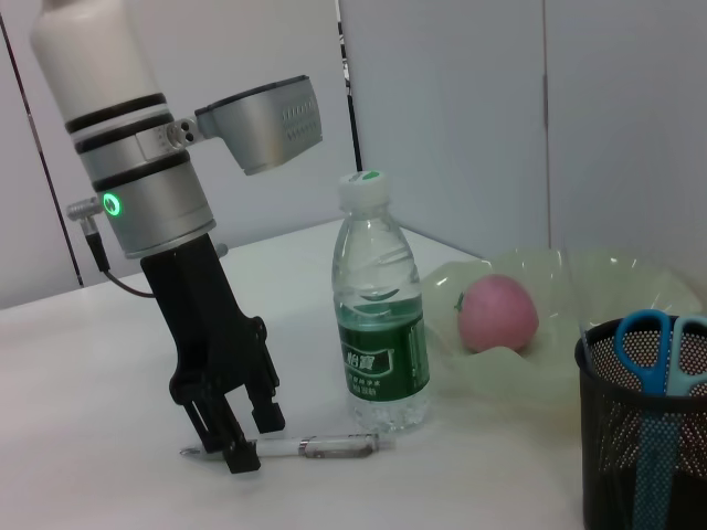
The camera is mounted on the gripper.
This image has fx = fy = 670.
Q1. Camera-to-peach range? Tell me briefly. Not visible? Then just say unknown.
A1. 0.523 metres from the camera.

